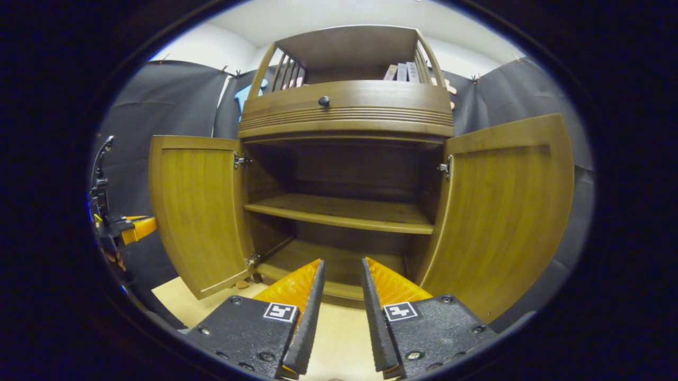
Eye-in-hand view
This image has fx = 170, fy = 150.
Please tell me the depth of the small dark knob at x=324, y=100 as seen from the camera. 12.9 inches
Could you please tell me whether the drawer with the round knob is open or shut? It is shut.
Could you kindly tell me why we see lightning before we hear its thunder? Light travels much faster than sound, so the flash reaches us first.
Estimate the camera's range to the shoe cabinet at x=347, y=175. 27.9 inches
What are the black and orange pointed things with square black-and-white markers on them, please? Gripper fingers
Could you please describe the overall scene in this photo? A wooden cabinet stands in front of dark curtains, with a drawer and an open compartment above its lower section. In the foreground, two black and orange gripper fingers point toward it. The view is round and curved, as if seen through a fisheye lens.
